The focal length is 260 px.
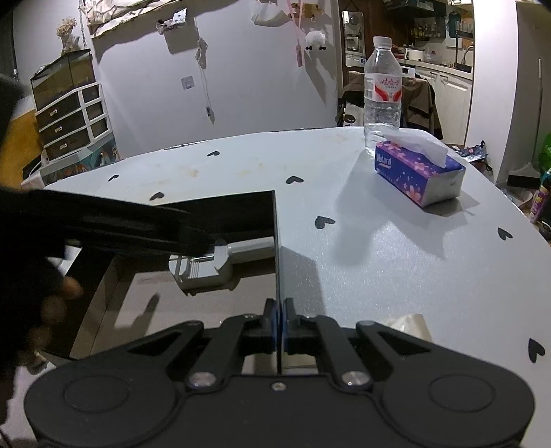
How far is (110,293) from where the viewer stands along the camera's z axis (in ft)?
0.781

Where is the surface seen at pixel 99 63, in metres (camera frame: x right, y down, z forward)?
(-0.866, -0.805, 0.877)

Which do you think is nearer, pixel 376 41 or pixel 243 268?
pixel 243 268

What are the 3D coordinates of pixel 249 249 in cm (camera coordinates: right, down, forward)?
(-2.5, 2.4, 24.9)

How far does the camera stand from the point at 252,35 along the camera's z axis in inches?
35.00

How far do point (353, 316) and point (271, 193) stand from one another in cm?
13.2

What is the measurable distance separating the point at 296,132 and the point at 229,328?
0.568 m

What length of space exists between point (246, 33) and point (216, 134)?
0.499 metres

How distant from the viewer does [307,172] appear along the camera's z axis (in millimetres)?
414

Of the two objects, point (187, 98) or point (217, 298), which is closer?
point (217, 298)

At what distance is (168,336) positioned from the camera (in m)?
0.072

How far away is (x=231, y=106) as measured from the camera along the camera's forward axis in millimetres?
1085

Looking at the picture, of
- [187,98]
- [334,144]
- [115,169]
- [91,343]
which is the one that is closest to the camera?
[91,343]

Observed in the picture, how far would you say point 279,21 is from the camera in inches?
33.27

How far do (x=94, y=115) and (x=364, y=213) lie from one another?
1.265 metres

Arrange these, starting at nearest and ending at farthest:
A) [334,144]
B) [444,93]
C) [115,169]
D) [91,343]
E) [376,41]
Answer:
[91,343] → [376,41] → [334,144] → [115,169] → [444,93]

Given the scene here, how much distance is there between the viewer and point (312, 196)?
14.01 inches

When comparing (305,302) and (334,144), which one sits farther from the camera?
(334,144)

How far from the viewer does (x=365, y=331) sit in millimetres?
77

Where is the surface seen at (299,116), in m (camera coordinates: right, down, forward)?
(0.107, -0.490, 1.115)

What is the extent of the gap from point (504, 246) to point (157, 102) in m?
1.324

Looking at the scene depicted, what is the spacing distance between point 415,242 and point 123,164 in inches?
26.26

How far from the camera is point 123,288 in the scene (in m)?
0.249
